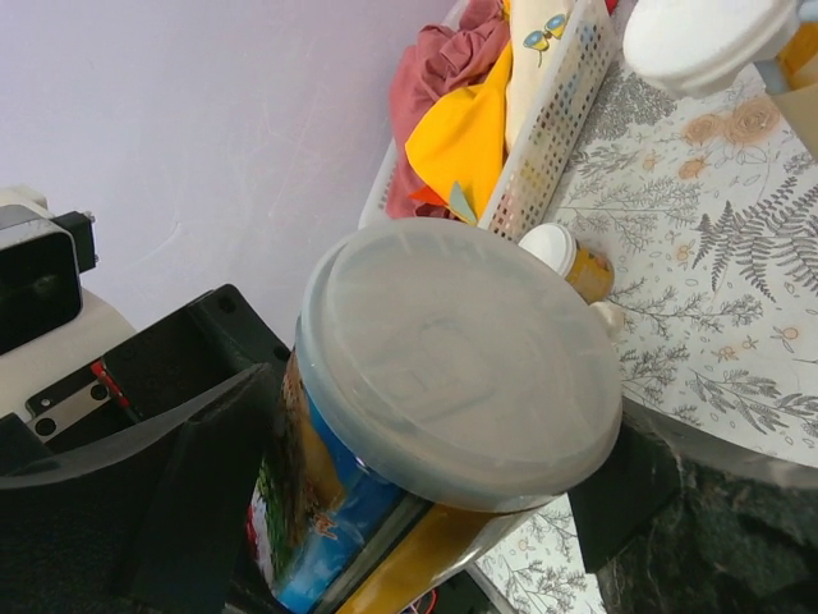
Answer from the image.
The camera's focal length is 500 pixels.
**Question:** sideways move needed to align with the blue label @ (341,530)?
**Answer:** left: 13mm

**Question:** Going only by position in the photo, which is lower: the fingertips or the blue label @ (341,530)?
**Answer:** the blue label @ (341,530)

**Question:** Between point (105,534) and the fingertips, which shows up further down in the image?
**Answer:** point (105,534)

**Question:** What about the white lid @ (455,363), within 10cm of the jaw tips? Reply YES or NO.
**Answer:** YES

